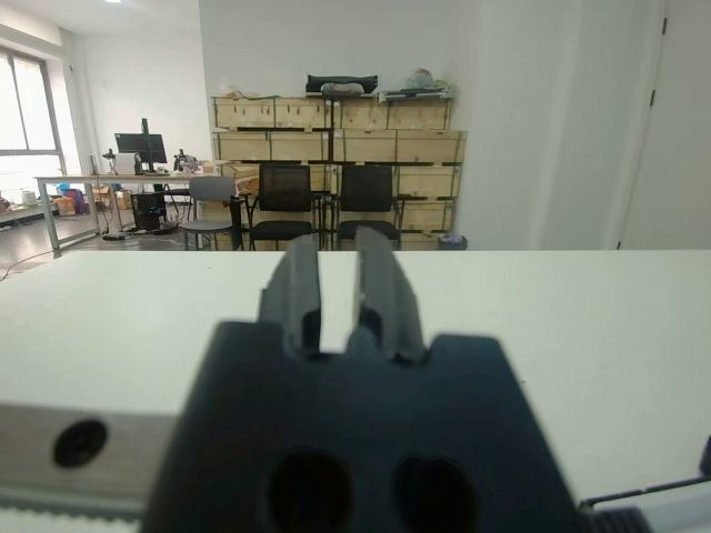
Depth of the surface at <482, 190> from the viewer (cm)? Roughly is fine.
260 cm
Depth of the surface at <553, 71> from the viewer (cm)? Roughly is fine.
233 cm
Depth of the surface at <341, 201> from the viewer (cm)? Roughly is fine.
254 cm
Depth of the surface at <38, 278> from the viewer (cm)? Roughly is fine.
50 cm
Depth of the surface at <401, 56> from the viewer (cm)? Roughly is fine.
261 cm
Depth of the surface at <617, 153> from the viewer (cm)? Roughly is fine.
237 cm
